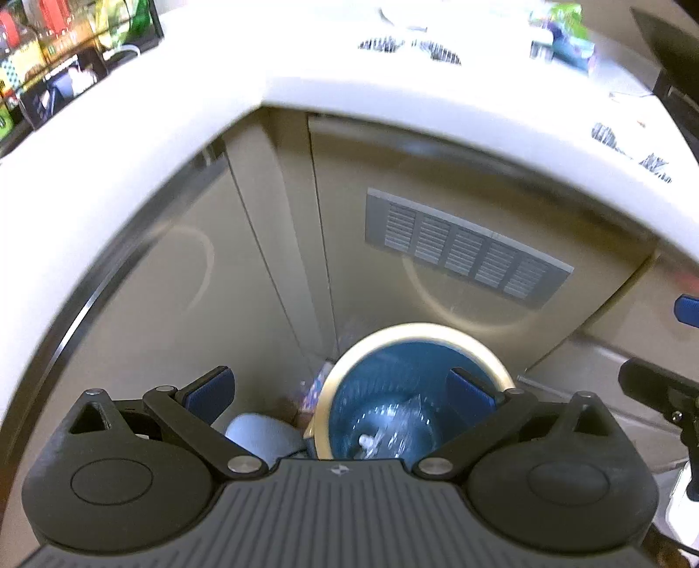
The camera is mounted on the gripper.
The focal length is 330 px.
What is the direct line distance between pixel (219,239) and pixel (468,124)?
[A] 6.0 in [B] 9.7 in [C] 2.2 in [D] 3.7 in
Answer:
[B] 9.7 in
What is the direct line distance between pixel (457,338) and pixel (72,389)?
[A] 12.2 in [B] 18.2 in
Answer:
[B] 18.2 in
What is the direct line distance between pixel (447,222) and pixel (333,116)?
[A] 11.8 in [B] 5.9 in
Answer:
[B] 5.9 in
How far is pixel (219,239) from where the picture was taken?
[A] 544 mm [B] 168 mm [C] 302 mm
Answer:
[C] 302 mm
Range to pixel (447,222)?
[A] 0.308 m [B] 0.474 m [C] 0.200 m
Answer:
[A] 0.308 m
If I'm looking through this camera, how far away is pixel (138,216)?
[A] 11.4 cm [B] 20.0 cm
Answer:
[B] 20.0 cm
